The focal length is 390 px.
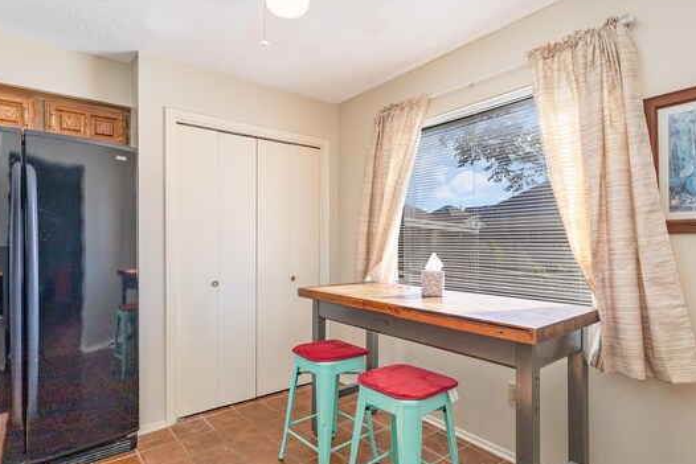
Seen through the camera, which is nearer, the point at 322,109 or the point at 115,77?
the point at 115,77

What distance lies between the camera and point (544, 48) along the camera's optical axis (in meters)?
2.09

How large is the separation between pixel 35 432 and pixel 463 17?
127 inches

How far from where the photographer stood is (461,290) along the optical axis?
8.62ft

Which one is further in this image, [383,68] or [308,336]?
[308,336]

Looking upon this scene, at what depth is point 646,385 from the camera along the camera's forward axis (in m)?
1.74

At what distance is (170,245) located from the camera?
8.77ft

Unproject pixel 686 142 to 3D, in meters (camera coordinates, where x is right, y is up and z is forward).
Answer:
(1.40, 0.37, 1.66)

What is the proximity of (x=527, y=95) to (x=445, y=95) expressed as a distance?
582mm

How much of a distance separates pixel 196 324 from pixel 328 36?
217cm

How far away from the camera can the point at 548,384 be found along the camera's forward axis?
2073 mm

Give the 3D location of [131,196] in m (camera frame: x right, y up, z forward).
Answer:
(-1.32, 0.21, 2.37)

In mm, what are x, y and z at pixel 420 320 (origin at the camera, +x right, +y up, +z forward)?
(310, -384, 1675)

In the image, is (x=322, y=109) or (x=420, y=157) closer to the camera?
(x=420, y=157)

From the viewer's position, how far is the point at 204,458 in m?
2.22

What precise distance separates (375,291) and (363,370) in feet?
1.50

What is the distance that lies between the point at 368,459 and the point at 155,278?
5.87ft

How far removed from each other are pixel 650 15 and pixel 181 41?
250 centimetres

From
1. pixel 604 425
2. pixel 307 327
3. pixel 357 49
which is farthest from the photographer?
pixel 307 327

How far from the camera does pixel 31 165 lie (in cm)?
200

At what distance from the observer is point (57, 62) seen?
2.56 metres

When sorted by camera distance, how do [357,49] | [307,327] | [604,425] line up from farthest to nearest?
[307,327] → [357,49] → [604,425]

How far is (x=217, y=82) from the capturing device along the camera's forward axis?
2.98 m
